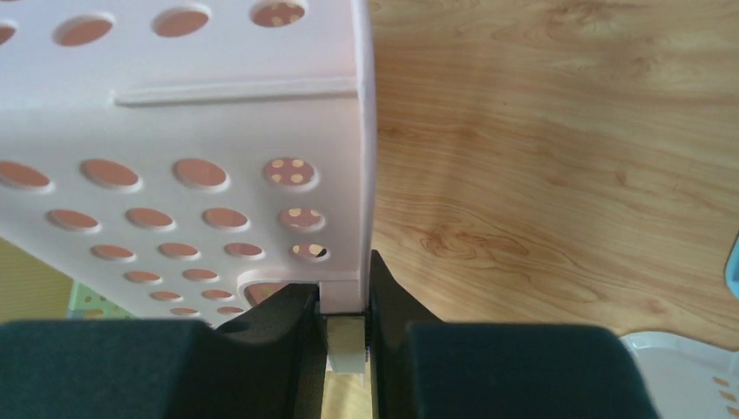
Q1. Work out how far pixel (687, 348) is from the camera's viewpoint.
(A) 142 mm
(B) 221 mm
A1. B

Q2. Work out how far pixel (652, 320) is from the camera's viewpoint.
(A) 231 mm
(B) 579 mm
(C) 366 mm
(D) 916 mm
A2. A

Q3. Work out how far pixel (431, 180) is from the camera's viewpoint.
(A) 158 mm
(B) 312 mm
(C) 222 mm
(D) 112 mm
A3. B

Q4. Work out how far pixel (116, 59) is from the camera's viewpoint.
(A) 56 mm
(B) 28 mm
(C) 39 mm
A4. A

Q5. Work out how far pixel (39, 374) is from the camera's viewpoint.
(A) 16 mm
(B) 31 mm
(C) 62 mm
A5. B

Q6. Work out how far pixel (484, 41) is from the camera's viewpoint.
(A) 300 mm
(B) 825 mm
(C) 421 mm
(D) 589 mm
A6. A

